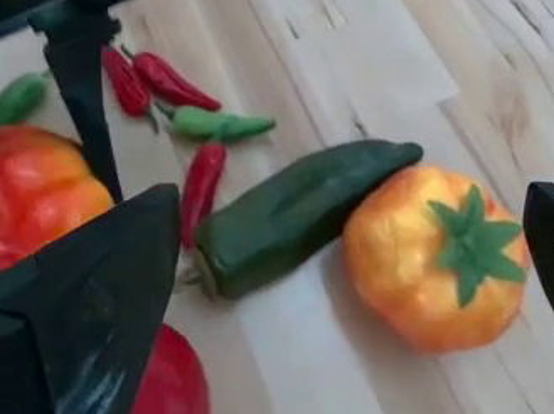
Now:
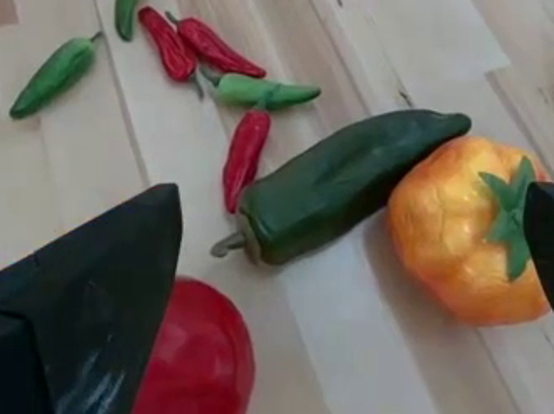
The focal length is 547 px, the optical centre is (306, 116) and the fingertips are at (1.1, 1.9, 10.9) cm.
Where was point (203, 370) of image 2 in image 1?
[156, 411]
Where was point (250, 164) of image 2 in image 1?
[205, 197]
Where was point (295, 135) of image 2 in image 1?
[251, 167]
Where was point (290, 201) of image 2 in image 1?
[245, 233]
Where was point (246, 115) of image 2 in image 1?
[202, 148]
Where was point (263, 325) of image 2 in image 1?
[219, 361]
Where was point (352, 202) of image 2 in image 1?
[307, 234]
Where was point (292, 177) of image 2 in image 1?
[247, 210]
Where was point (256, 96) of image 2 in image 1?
[211, 129]
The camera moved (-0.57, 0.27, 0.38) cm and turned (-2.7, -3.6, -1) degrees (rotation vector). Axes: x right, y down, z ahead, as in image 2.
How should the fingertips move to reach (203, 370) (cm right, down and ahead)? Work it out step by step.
Same point in image 1: (156, 411)
Lens distortion: small, but the point shifts too little to triangulate reliably
Estimated depth ≈ 19.1 cm
Right of the camera = (x - centre x) × depth / focal length = (203 - 306) × 19.1 / 547 = -3.6 cm
Down from the camera = (y - centre y) × depth / focal length = (370 - 116) × 19.1 / 547 = 8.9 cm
From the fingertips = (right, down, depth) - fingertips = (-3.6, 8.9, 19.1) - (1.1, 1.9, 10.9) = (-4.7, 7.0, 8.2) cm
Would the fingertips close on that exact spot? no
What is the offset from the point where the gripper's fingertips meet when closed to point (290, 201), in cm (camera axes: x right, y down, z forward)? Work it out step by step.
Same point in image 1: (245, 233)
Lens distortion: small
With the camera's turn undone = (245, 233) rotated by (2.7, 3.6, 1) degrees = (278, 205)
Shift in x = 278 - 290 = -12 px
Pixels from centre = 278 - 306 = -28 px
Depth = (focal length × move right - pixels from centre × move ahead) / shift = (547 × (-0.57) - (-28) × 0.38) / (-12) = (-311.79 - (-10.64)) / (-12) = -301.15 / (-12) = 25.1 cm
Right of the camera = (x - centre x) × depth / focal length = (290 - 306) × 25.1 / 547 = -0.7 cm
Down from the camera = (y - centre y) × depth / focal length = (201 - 116) × 25.1 / 547 = 3.9 cm
From the fingertips = (right, down, depth) - fingertips = (-0.7, 3.9, 25.1) - (1.1, 1.9, 10.9) = (-1.8, 2.0, 14.2) cm
Would the fingertips close on that exact spot? no
